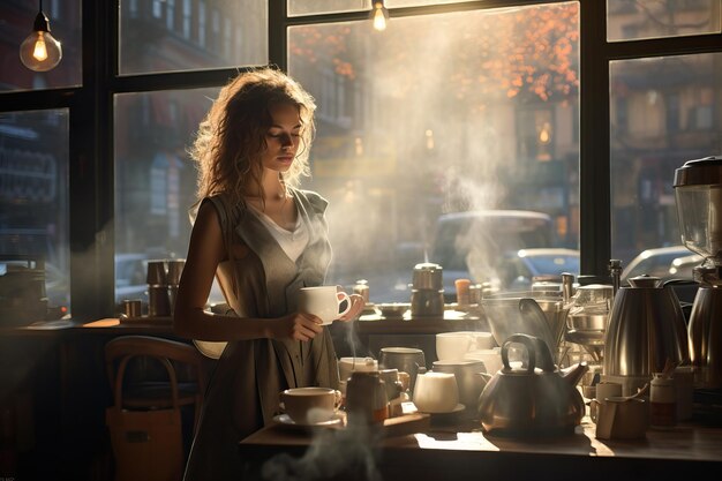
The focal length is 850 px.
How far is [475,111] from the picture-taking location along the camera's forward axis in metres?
4.83

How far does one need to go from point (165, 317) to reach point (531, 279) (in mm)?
1998

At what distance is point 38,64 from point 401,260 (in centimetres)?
221

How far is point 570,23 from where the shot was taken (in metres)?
4.37

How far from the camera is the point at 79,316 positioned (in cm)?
491

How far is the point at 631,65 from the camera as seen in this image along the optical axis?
425 cm

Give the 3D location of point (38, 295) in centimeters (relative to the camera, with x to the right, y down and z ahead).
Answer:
(-180, 31, 477)

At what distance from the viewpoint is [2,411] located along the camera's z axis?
14.9 feet

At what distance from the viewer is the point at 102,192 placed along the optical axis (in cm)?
494

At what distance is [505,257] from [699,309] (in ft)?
8.54

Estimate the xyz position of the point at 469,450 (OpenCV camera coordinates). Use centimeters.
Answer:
(22, 42, 169)

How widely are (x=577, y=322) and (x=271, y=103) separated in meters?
1.08

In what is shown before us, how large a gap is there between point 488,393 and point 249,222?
93 cm

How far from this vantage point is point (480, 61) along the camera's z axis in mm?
4820

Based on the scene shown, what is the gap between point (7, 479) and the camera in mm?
4469

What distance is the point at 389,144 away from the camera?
5.09m

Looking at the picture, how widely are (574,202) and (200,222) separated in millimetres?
2499

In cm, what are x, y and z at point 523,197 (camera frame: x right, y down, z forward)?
(88, -23, 466)

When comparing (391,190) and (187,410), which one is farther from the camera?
(391,190)
